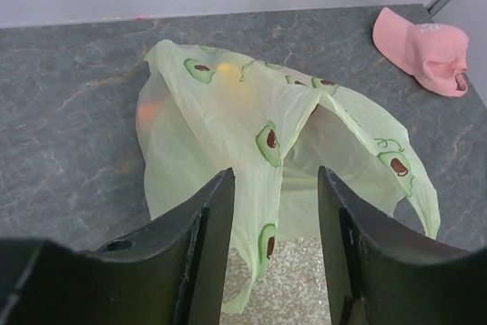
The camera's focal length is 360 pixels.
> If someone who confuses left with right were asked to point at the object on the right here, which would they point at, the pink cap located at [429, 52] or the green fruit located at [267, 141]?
the green fruit
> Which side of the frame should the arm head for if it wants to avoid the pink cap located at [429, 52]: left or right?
left
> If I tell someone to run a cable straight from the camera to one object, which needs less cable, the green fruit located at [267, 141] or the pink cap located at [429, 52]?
the green fruit
